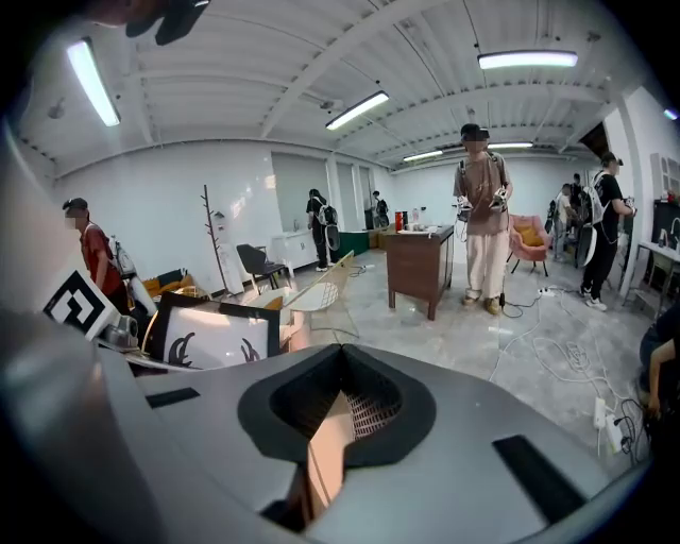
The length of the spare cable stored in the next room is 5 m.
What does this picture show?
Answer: A fisheye view of a bright white room where several people wearing caps and backpacks stand among furniture, with a grey gripper device in the foreground.
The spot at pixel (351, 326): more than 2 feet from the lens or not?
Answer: yes
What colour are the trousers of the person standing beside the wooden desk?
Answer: They are cream-coloured.
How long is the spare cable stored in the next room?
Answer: 5 m
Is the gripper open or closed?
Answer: It's not clear from this view whether the gripper is open or closed.
